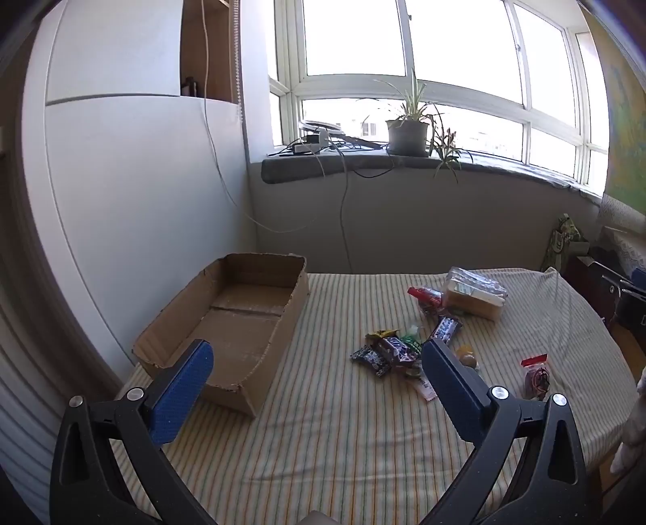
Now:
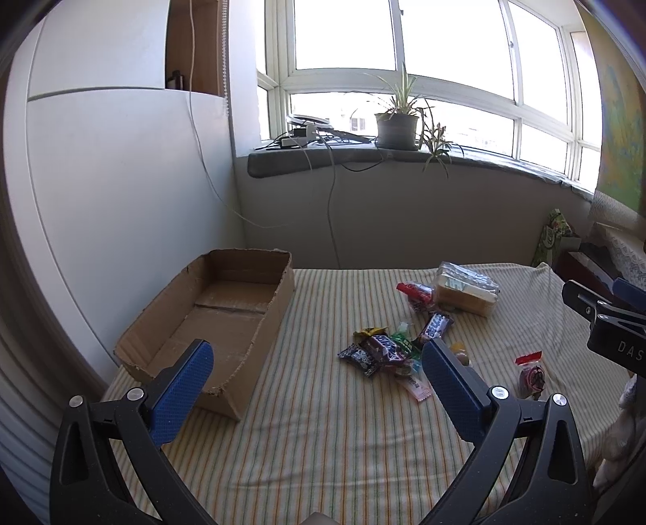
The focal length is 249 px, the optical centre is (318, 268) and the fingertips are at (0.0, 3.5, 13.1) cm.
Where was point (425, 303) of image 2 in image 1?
[435, 306]
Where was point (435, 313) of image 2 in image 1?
[444, 317]
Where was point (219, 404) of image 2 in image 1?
[236, 401]
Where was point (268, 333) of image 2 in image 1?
[284, 335]
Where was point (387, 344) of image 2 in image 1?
[397, 345]
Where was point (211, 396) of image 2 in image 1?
[230, 393]
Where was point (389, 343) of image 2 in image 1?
[400, 345]
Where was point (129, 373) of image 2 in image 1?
[146, 371]
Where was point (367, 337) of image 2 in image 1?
[378, 339]
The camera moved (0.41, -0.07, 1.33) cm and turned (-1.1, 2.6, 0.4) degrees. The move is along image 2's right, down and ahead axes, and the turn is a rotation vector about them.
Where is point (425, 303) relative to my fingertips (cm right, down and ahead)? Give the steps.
In image 1: (435, 306)
Lens distortion: small
With the camera's turn undone = (435, 306) rotated by (1.1, -2.6, -0.4) degrees = (421, 300)
Parallax in x = 421 - 425 = -4 px, too small to triangulate
Estimated depth ~ 30.4 cm
Right of the camera ~ 14.1 cm
Down from the camera ~ 4.6 cm
Offset = (right, down, depth) - fingertips = (14.1, 4.6, 30.4) - (0.0, 3.5, 13.1) = (14.1, 1.1, 17.3) cm
Between the fingers? no
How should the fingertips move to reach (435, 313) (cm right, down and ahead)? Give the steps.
In image 1: (444, 317)
Lens distortion: too large to triangulate
Estimated depth ~ 32.1 cm
Right of the camera ~ 16.5 cm
Down from the camera ~ 6.5 cm
Offset = (right, down, depth) - fingertips = (16.5, 6.5, 32.1) - (0.0, 3.5, 13.1) = (16.5, 3.0, 19.0) cm
Between the fingers? no
